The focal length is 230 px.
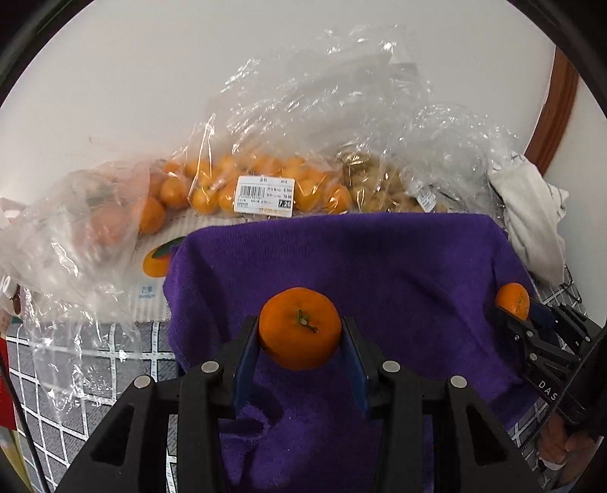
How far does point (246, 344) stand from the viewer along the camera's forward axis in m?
0.091

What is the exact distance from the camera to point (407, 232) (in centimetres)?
19.6

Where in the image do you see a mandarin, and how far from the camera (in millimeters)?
(301,328), 101 millimeters

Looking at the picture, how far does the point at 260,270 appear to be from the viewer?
0.176 meters

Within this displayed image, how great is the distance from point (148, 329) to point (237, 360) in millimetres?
115

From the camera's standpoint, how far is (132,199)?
0.168 meters

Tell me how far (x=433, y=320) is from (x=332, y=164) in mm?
192

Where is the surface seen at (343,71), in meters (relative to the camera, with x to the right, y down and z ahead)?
(0.050, -0.216, 0.193)

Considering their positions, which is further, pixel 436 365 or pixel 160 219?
pixel 160 219

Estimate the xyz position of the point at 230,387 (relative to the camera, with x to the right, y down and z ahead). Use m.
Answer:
(-0.023, 0.042, 0.069)

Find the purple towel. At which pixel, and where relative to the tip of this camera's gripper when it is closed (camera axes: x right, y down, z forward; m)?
(398, 273), offset (0.088, -0.025, 0.061)

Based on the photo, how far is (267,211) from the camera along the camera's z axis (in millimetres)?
214

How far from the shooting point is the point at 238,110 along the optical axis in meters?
0.195

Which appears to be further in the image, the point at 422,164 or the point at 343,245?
the point at 422,164

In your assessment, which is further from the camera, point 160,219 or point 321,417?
point 160,219

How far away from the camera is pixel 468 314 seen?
170 millimetres

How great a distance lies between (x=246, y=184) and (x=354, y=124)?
0.469ft

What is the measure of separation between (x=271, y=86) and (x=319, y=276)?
0.196 m

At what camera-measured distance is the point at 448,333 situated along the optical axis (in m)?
0.161
